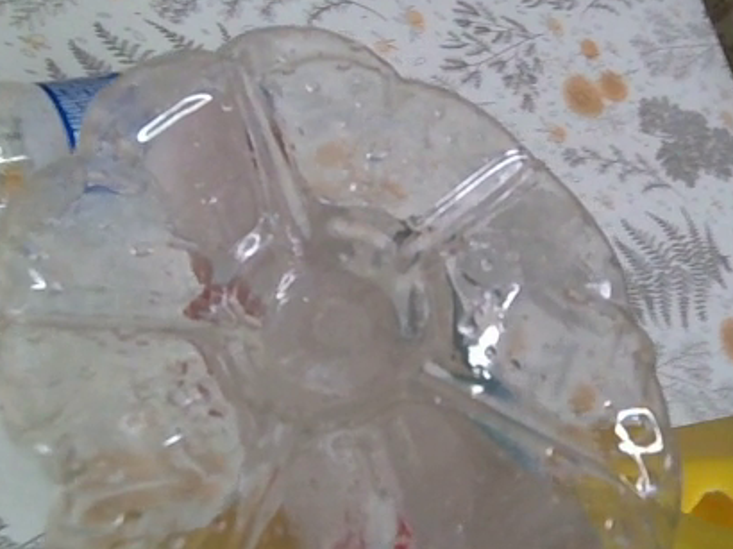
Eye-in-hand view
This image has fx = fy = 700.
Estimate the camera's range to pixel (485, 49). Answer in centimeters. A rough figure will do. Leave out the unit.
54
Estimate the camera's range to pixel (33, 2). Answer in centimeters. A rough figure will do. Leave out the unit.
41
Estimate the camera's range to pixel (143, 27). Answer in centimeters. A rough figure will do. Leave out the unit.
43
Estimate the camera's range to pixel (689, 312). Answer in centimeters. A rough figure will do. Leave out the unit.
53
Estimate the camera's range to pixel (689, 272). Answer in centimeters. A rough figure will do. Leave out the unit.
54
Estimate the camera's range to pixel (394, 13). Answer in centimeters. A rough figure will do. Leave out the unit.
51
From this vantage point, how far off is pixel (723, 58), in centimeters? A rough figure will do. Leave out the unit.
66
